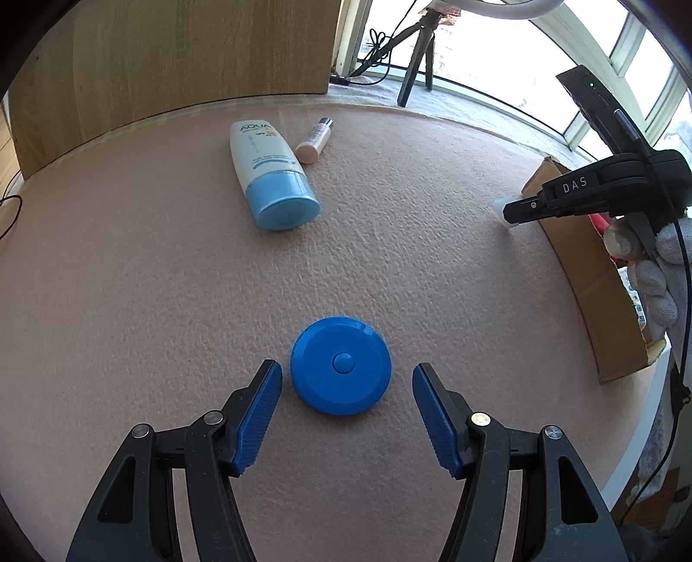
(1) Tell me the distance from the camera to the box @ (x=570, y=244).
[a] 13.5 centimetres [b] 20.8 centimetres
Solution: b
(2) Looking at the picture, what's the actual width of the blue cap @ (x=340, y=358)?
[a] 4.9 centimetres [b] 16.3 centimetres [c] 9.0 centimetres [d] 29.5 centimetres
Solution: a
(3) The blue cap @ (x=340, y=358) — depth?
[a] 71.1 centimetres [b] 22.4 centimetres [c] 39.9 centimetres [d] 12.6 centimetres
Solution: d
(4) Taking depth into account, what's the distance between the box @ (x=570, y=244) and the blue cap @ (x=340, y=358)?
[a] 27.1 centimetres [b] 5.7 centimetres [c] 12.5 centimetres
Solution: a
